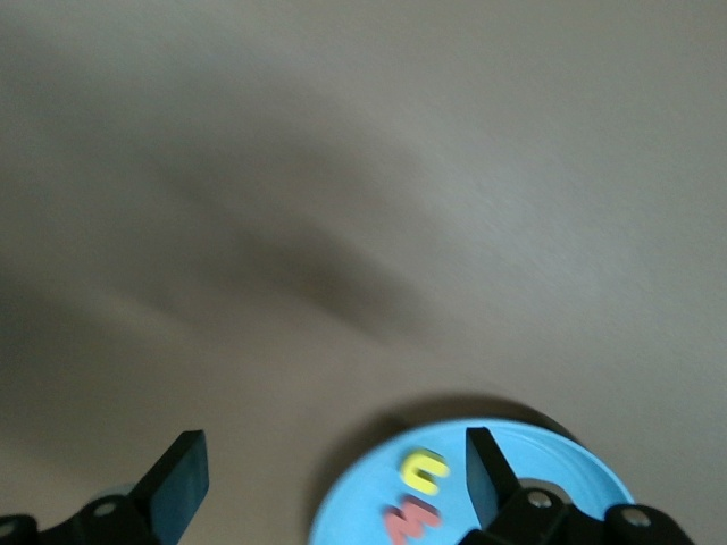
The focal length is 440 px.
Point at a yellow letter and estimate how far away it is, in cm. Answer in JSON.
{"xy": [424, 470], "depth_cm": 26.6}
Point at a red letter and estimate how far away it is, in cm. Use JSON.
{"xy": [412, 523], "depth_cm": 26.9}
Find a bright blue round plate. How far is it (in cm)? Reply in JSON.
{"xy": [545, 472], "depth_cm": 26.2}
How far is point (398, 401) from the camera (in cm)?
26.1
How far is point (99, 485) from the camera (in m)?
0.28
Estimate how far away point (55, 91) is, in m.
0.23
